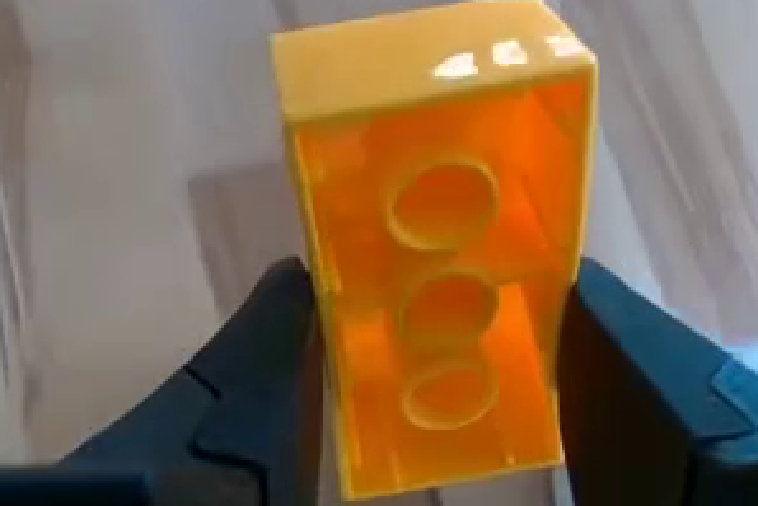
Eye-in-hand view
the yellow-orange block measured width - 3.0 cm
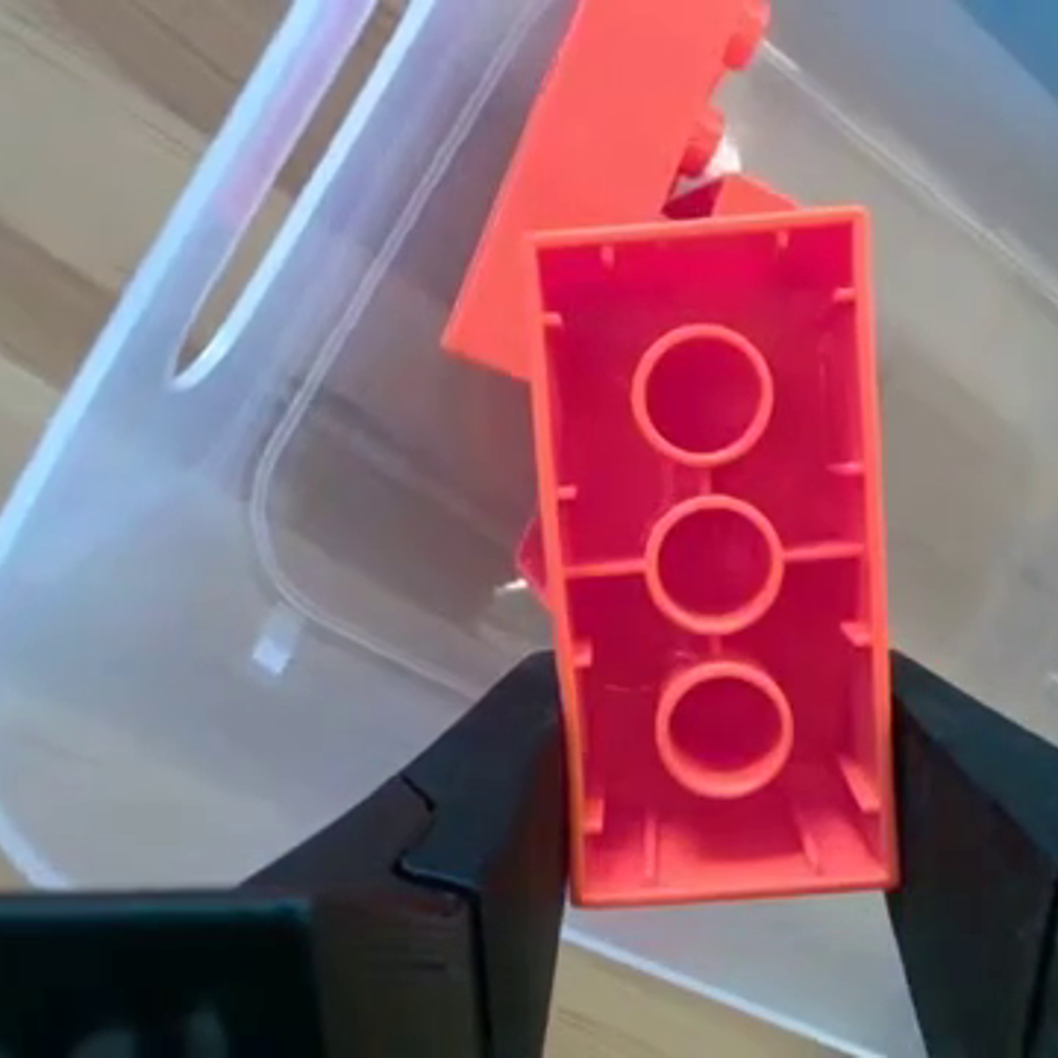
the red block @ column 706, row 407 measured width - 3.2 cm
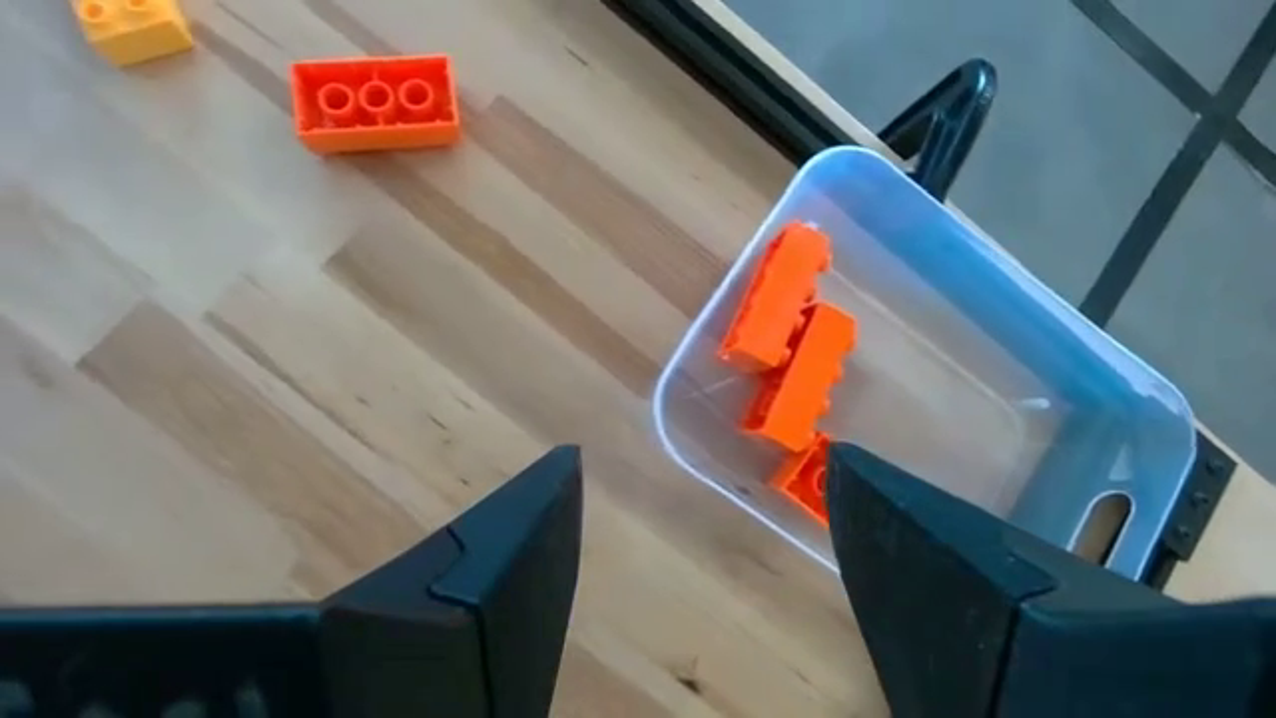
the orange-red block @ column 373, row 102 measured width - 3.7 cm
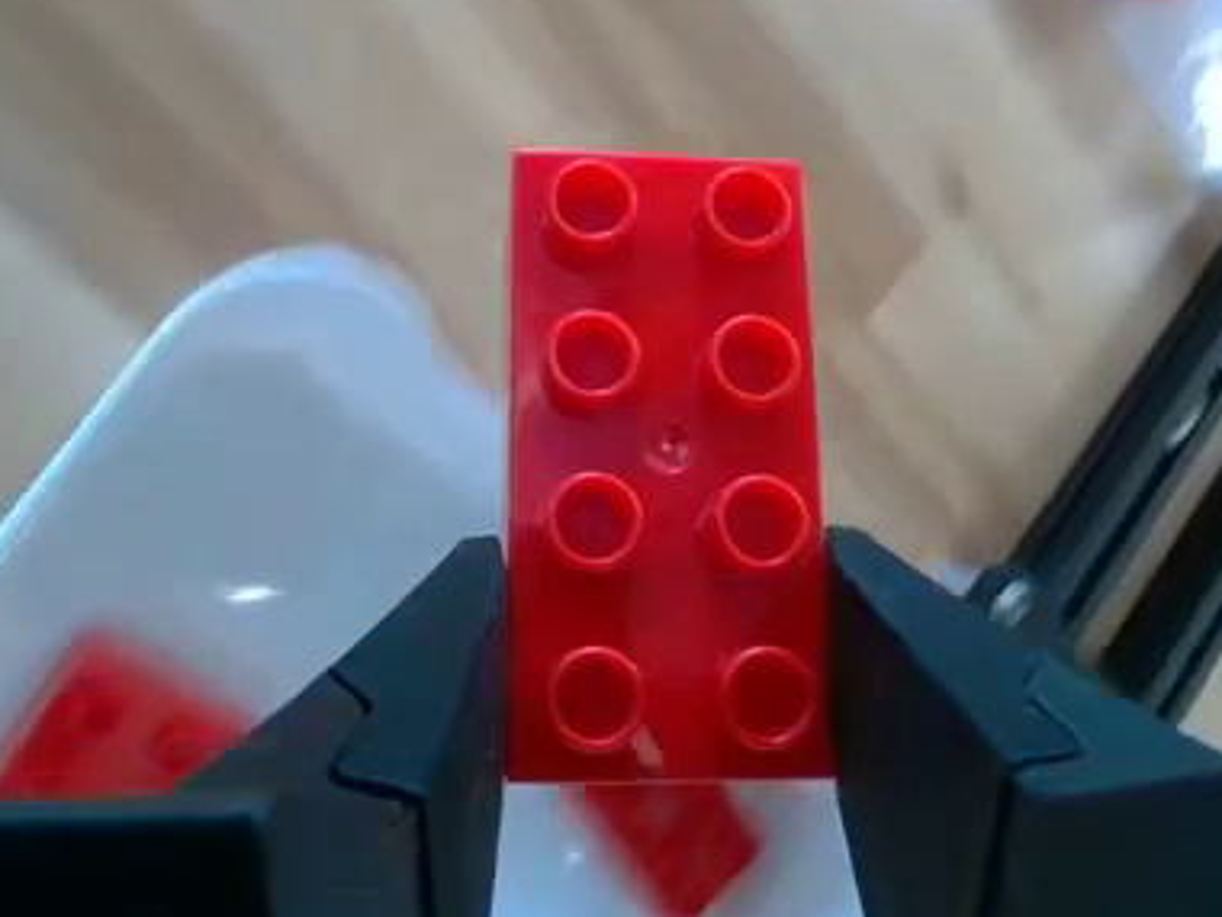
the red studded block @ column 667, row 606 measured width - 2.9 cm
